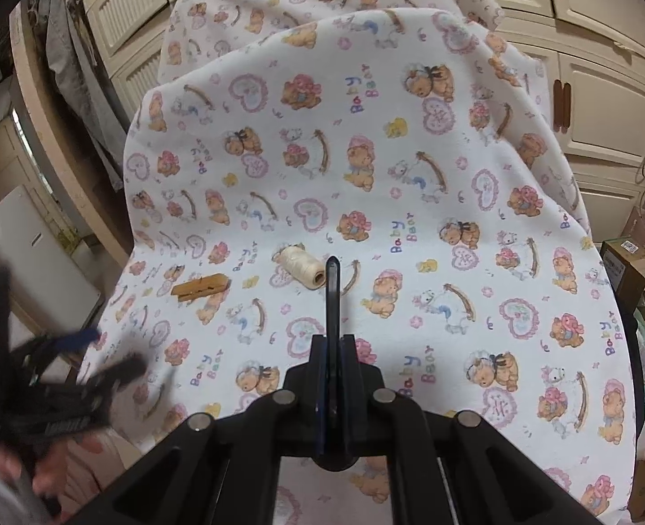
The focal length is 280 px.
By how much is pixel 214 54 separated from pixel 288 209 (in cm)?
30.8

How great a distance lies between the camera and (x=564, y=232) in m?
0.175

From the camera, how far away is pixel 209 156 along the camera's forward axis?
24.5 centimetres

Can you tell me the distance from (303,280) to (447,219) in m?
0.137

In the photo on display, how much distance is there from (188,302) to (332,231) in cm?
17.4

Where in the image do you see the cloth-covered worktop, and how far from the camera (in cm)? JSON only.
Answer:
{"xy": [424, 247], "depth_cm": 23.6}

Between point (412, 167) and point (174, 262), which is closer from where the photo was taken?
point (412, 167)

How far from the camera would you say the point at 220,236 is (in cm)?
31.7

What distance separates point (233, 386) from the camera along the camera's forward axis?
19.0 cm

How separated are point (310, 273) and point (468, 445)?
187mm

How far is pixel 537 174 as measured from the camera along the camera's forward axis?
0.178 meters

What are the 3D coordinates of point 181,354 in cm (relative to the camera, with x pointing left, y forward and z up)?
(13.4, 22.6, -8.5)

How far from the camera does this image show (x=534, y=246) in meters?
0.195

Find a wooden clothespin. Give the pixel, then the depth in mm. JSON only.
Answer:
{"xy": [200, 287], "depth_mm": 265}

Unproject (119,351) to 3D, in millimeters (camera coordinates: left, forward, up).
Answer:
(243, 250, -102)

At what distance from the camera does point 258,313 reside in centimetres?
23.7

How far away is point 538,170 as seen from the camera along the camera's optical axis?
0.574ft

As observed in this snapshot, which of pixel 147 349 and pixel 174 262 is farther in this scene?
pixel 174 262

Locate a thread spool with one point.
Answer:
(300, 266)

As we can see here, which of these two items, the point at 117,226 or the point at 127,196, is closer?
the point at 127,196
